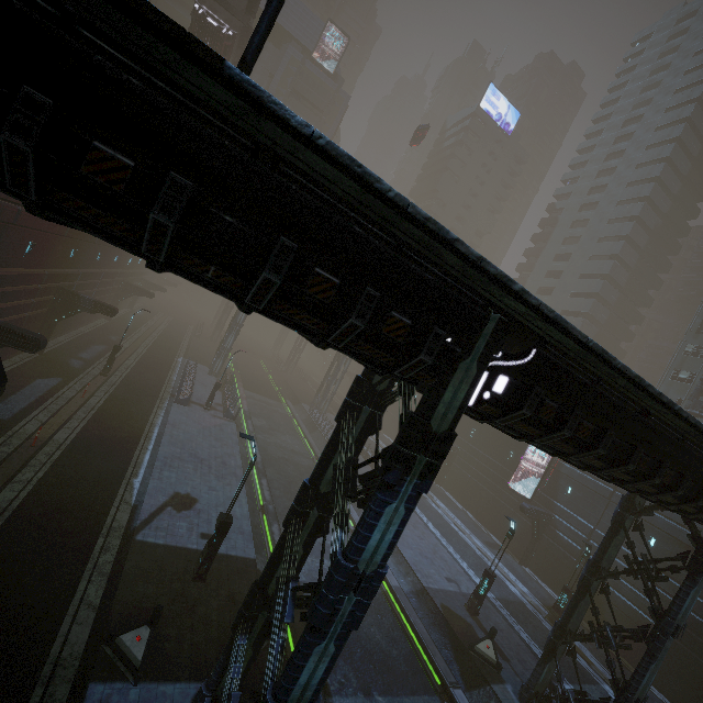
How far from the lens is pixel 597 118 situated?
62562 mm

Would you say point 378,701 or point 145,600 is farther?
point 378,701

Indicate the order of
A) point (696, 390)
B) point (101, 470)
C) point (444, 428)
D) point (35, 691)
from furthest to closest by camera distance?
point (696, 390) → point (101, 470) → point (35, 691) → point (444, 428)

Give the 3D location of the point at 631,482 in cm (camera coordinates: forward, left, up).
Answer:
(919, -731, -343)

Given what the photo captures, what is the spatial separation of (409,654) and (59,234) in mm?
28560

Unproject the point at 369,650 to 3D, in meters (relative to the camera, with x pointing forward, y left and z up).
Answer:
(14.99, -0.77, -12.77)

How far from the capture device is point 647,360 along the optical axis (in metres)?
66.6

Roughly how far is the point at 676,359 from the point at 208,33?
57.8m

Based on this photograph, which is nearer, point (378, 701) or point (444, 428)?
point (444, 428)

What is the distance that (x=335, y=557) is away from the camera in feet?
21.6

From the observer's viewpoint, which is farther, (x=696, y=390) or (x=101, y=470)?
(x=696, y=390)

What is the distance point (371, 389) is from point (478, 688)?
15.8 metres

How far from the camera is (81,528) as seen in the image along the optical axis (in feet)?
41.5

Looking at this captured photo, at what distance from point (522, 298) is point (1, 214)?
19984 mm

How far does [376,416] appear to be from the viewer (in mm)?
9000

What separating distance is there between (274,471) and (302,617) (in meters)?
19.2

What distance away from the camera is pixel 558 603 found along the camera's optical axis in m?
22.6

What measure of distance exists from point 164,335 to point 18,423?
31462 millimetres

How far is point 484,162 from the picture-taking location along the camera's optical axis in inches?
2899

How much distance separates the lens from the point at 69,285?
2545cm

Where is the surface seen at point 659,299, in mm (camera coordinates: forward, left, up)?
(71688, -62839, 10641)

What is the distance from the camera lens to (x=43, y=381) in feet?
68.8

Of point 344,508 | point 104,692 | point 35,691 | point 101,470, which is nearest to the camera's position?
point 344,508
